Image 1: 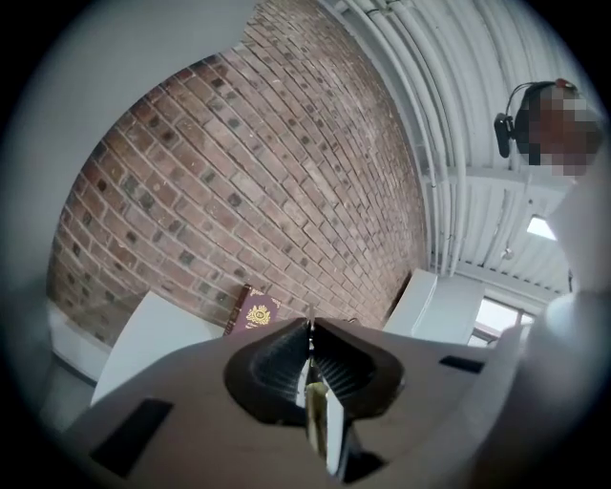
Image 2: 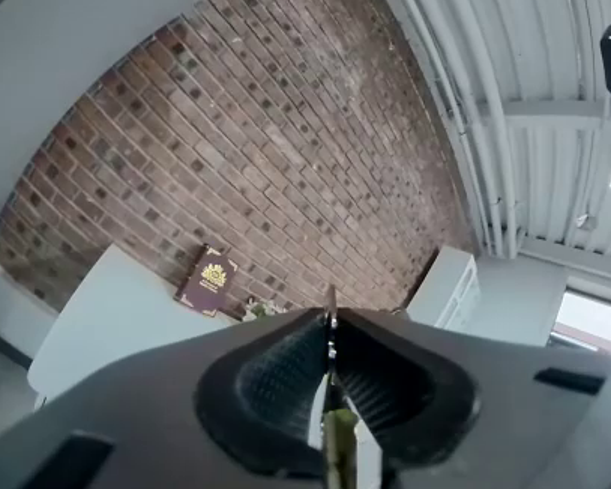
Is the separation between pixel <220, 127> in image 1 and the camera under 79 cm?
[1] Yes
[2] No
[1]
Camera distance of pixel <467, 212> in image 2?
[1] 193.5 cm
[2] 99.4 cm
[1]
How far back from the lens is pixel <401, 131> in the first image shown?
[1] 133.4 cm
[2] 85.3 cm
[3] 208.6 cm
[2]
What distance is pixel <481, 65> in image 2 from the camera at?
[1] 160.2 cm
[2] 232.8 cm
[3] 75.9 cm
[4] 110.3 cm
[3]
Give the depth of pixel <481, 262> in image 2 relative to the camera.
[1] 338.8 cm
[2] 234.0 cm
[2]
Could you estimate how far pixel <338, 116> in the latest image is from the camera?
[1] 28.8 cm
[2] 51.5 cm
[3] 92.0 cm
[3]
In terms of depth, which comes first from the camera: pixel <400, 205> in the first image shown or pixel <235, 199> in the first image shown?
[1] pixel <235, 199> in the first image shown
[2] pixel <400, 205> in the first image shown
[1]
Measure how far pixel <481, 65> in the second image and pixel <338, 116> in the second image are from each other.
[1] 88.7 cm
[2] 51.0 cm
[1]
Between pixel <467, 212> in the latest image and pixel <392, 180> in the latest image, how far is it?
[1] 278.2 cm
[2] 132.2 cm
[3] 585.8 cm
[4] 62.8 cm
[2]
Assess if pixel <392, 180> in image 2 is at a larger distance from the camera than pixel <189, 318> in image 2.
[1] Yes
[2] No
[1]
